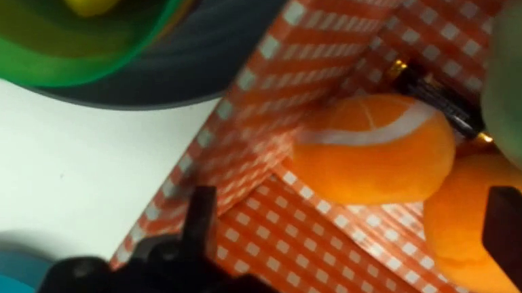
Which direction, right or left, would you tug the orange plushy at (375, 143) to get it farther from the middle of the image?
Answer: Right
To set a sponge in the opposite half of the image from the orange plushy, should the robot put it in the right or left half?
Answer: Left
